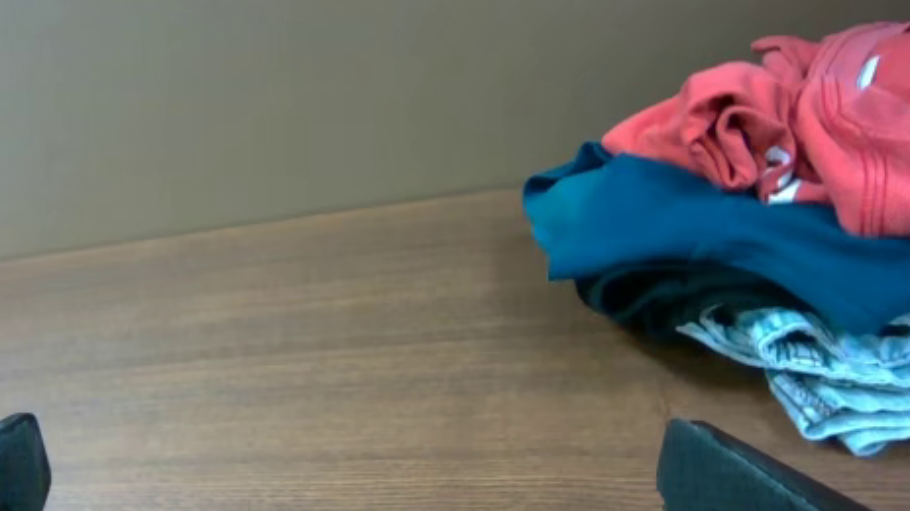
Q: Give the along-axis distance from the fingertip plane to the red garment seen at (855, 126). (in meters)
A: Approx. 0.223 m.
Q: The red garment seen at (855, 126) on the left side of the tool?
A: No
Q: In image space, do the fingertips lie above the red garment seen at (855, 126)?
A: No.
